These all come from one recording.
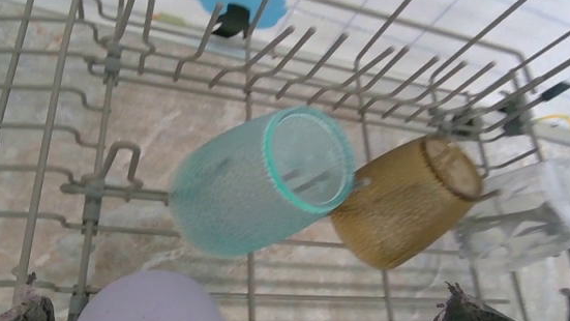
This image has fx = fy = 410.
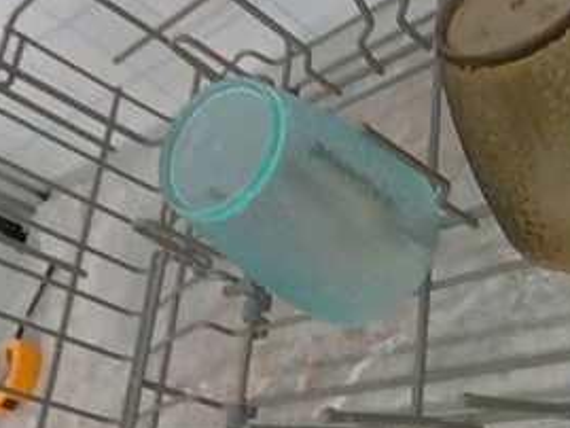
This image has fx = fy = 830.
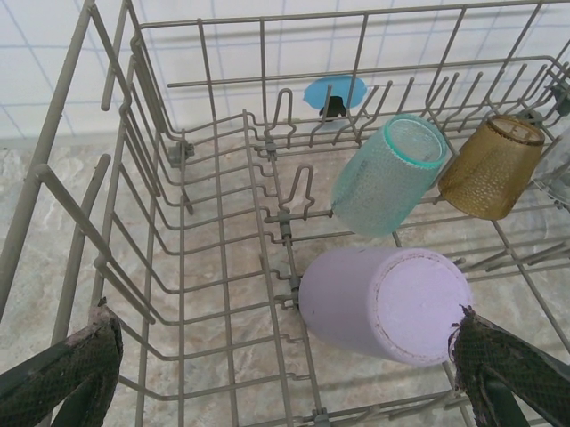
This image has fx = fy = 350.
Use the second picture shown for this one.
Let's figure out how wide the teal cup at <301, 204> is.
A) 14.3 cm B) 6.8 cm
B)
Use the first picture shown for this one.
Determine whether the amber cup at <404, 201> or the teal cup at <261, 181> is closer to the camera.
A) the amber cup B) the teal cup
B)
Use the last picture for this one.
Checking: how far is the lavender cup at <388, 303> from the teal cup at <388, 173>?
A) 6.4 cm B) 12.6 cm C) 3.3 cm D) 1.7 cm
B)
